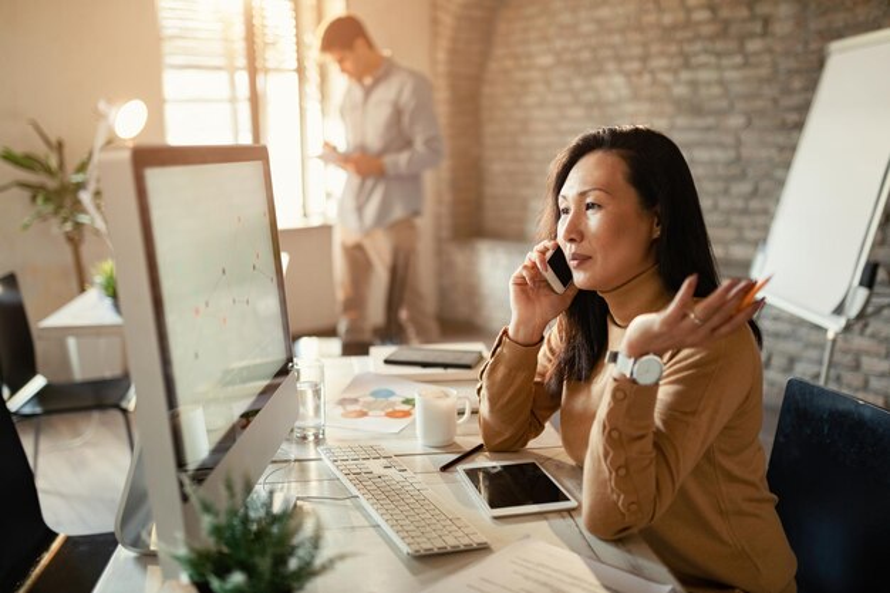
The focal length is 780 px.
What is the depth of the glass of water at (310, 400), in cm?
154.8
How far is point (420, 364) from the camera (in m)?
1.97
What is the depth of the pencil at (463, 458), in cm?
142.5
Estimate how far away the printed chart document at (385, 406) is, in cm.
173.3
